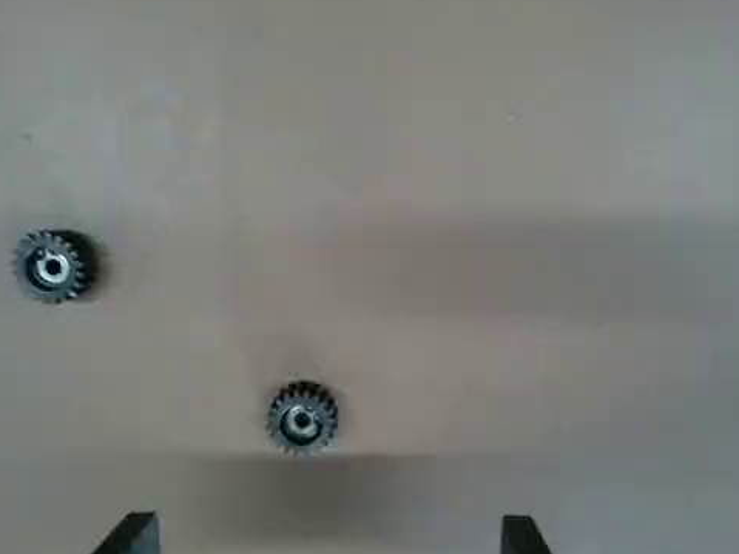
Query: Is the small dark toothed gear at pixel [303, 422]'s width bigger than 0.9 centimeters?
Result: yep
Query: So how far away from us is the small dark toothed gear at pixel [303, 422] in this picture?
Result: about 18.6 centimeters
